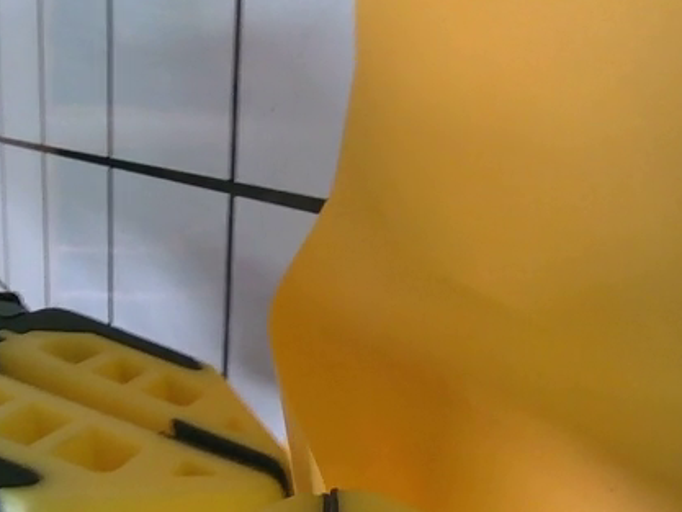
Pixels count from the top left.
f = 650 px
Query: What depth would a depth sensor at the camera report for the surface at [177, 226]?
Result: approx. 8.5 in
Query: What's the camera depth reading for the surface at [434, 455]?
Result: approx. 5.1 in
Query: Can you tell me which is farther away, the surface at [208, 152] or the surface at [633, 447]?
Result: the surface at [208, 152]
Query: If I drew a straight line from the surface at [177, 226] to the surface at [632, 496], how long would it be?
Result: approx. 6.3 in
